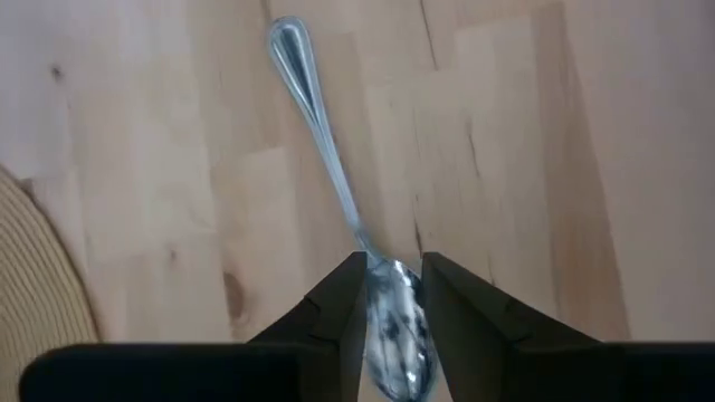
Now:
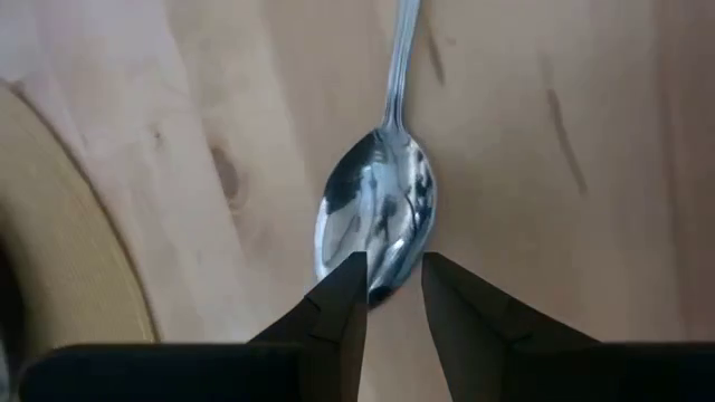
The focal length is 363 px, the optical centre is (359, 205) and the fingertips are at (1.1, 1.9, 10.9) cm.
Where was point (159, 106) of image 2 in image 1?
[178, 229]
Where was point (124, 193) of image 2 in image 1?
[120, 298]
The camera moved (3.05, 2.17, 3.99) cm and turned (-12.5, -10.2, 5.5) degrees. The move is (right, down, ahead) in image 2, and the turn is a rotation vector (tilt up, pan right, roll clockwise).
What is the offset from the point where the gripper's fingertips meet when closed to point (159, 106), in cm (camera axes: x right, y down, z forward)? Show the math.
In image 1: (178, 229)
Lens distortion: small
Corrected for the turn = (178, 229) rotated by (12.5, 10.2, -5.5) degrees = (252, 164)
Disparity in x = 252 - 159 = 93 px
Pixels from centre = 252 - 359 = -107 px
Depth = (focal length * move right - pixels from centre * move ahead) / disparity = (363 * 3.05 - (-107) * 3.99) / 93 = (1107.15 - (-426.93)) / 93 = 1534.08 / 93 = 16.5 cm
Right of the camera ≈ -9.2 cm
Down from the camera ≈ -4.6 cm
Offset = (right, down, depth) - fingertips = (-9.2, -4.6, 16.5) - (1.1, 1.9, 10.9) = (-10.3, -6.5, 5.6) cm
Is that point where the fingertips would close? no
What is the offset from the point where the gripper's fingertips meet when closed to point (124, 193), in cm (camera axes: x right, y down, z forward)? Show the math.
In image 1: (120, 298)
Lens distortion: small
Corrected for the turn = (120, 298) rotated by (12.5, 10.2, -5.5) degrees = (215, 229)
Disparity in x = 215 - 124 = 91 px
Pixels from centre = 215 - 359 = -144 px
Depth = (focal length * move right - pixels from centre * move ahead) / disparity = (363 * 3.05 - (-144) * 3.99) / 91 = (1107.15 - (-574.56)) / 91 = 1681.71 / 91 = 18.5 cm
Right of the camera = (x - centre x) * depth / focal length = (124 - 359) * 18.5 / 363 = -12.0 cm
Down from the camera = (y - centre y) * depth / focal length = (193 - 205) * 18.5 / 363 = -0.6 cm
Offset = (right, down, depth) - fingertips = (-12.0, -0.6, 18.5) - (1.1, 1.9, 10.9) = (-13.1, -2.5, 7.6) cm
Is that point where the fingertips would close? no
